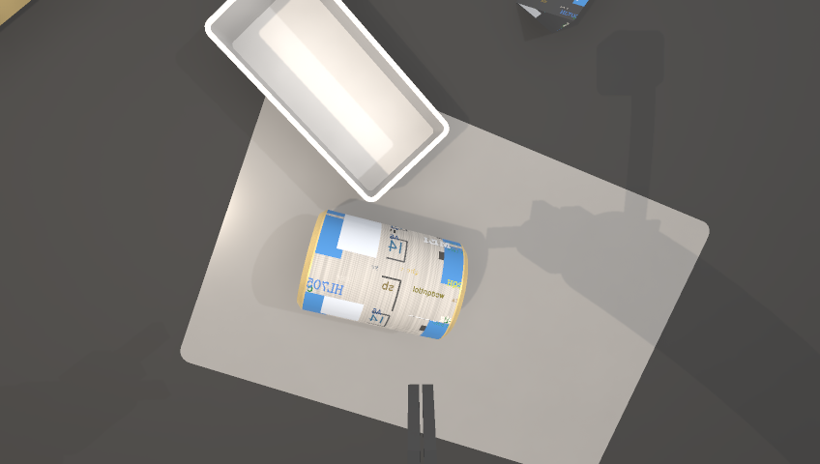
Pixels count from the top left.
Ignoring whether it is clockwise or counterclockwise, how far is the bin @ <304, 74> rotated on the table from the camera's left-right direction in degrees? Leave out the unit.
47
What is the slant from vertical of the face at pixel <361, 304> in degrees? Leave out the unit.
66
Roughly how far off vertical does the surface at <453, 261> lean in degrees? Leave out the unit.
42
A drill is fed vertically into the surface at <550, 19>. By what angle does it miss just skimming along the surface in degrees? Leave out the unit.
0
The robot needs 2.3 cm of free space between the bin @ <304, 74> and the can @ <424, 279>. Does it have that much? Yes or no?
No
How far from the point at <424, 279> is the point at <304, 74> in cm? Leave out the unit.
17.7
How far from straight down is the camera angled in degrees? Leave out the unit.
11
